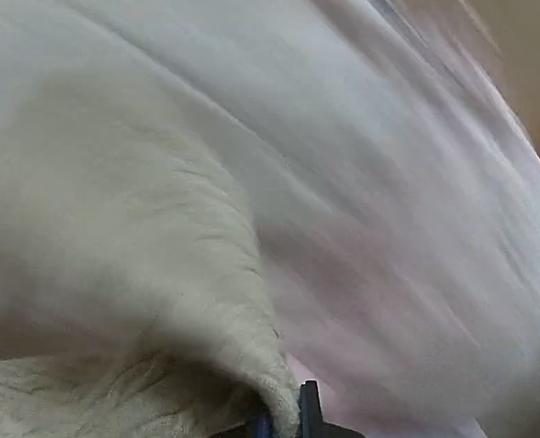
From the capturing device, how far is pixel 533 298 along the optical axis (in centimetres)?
43.5

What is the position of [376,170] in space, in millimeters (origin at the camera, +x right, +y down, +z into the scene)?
(74, -35, 299)

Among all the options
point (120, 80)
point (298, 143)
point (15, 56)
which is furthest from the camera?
point (298, 143)

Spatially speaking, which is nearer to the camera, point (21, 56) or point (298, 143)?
point (21, 56)

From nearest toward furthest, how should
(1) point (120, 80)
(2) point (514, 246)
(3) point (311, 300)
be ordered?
(1) point (120, 80) < (3) point (311, 300) < (2) point (514, 246)

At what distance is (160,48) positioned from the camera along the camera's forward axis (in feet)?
0.641

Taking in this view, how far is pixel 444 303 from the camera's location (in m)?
0.379

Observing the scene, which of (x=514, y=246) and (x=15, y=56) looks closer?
(x=15, y=56)

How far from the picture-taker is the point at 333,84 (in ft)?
0.838

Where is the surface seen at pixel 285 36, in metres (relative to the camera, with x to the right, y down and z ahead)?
(0.007, -0.103, 0.228)

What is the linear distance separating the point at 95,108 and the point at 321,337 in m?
0.252

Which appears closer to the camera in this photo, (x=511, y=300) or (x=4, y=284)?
(x=4, y=284)

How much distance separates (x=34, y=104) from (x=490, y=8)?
0.448 meters

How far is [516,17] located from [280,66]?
1.164ft

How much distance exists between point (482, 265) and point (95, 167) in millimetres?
352

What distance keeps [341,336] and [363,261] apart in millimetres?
72

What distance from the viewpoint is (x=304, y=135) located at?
25.8 centimetres

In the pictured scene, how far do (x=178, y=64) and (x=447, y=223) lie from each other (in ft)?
0.846

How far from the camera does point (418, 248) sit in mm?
346

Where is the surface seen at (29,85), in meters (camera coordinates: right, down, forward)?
(-0.106, -0.064, 0.166)

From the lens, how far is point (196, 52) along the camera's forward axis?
8.06 inches

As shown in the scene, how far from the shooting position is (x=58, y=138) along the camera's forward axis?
0.177 meters

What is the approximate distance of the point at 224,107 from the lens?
224mm
